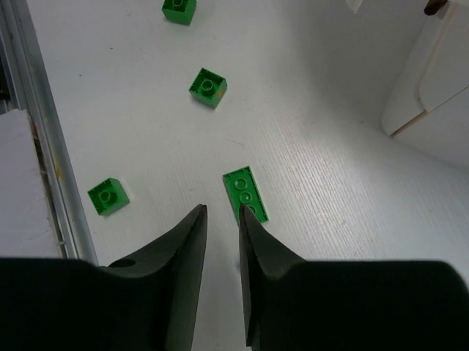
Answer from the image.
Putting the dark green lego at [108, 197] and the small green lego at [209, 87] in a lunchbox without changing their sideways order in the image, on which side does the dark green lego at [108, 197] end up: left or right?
left
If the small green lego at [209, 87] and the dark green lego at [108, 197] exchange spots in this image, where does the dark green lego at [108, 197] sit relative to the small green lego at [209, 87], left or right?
right
